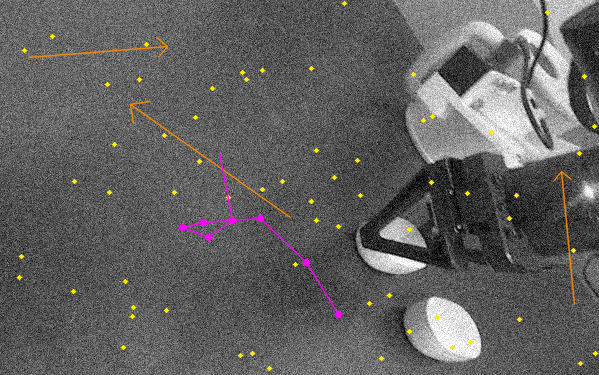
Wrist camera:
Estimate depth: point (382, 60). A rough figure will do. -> approx. 24 inches
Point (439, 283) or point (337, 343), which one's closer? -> point (337, 343)
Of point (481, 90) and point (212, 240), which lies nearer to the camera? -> point (212, 240)
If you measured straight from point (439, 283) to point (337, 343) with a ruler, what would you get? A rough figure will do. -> approx. 6 inches
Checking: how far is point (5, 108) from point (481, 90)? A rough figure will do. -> approx. 14 inches
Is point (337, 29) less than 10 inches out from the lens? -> no
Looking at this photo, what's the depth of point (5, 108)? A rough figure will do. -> approx. 10 inches
